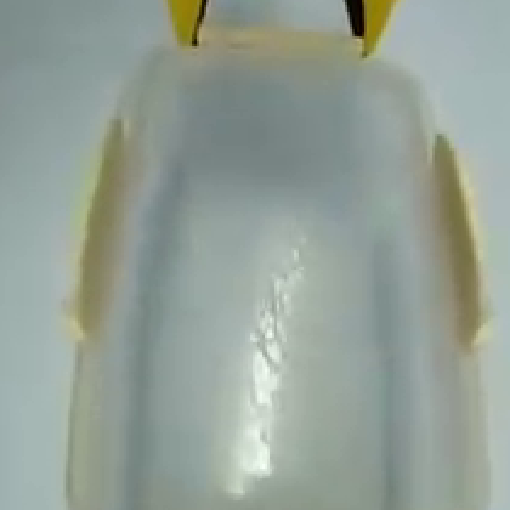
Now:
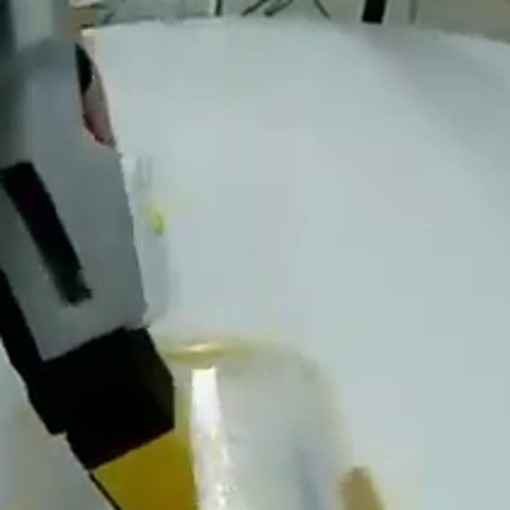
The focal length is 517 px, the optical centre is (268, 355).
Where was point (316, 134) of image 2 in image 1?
out of view
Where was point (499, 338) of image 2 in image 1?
out of view
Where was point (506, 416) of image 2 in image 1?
out of view
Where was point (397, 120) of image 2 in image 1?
out of view
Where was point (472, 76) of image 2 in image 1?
out of view
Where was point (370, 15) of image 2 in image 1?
out of view
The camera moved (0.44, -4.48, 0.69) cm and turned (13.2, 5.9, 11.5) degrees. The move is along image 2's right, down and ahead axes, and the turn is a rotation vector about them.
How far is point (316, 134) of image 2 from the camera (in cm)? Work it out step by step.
Same point in image 1: out of view, so can't triangulate
Depth ~ 38.6 cm
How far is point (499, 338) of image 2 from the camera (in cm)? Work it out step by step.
Same point in image 1: out of view, so can't triangulate
Depth ~ 28.3 cm
